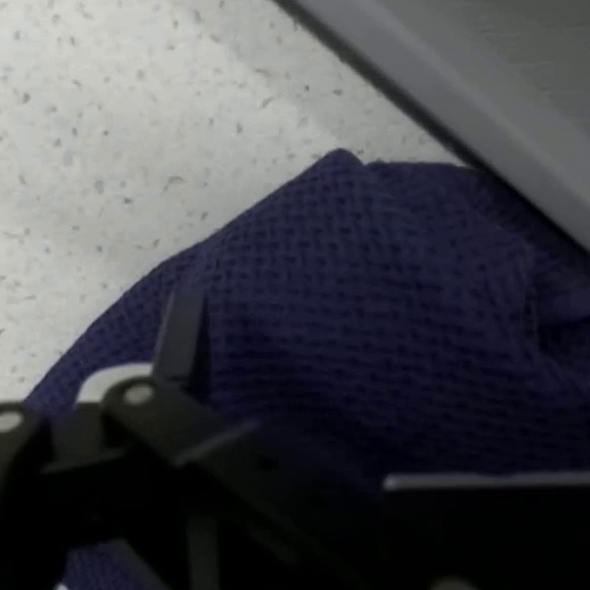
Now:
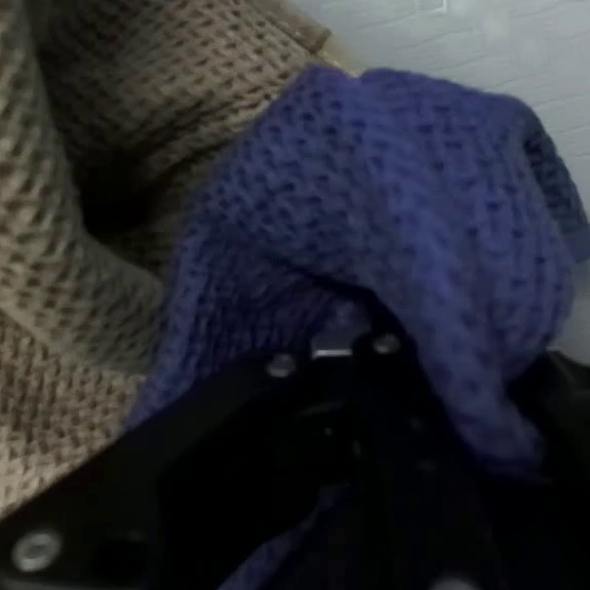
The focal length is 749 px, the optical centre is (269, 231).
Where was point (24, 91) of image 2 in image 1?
moved
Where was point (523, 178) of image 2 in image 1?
moved
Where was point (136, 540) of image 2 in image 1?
on the gripper
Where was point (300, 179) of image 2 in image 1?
moved
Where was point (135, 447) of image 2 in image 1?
on the gripper
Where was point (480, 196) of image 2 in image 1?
moved
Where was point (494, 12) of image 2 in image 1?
out of view
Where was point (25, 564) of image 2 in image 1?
on the gripper
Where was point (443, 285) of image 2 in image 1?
moved
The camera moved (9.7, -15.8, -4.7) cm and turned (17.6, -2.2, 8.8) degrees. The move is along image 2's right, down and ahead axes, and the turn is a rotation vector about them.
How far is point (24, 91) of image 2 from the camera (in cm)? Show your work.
Match in image 1: it moved, so can't triangulate
Depth ~ 12.6 cm
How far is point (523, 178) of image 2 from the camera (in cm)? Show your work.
Match in image 1: it moved, so can't triangulate
Depth ~ 12.8 cm
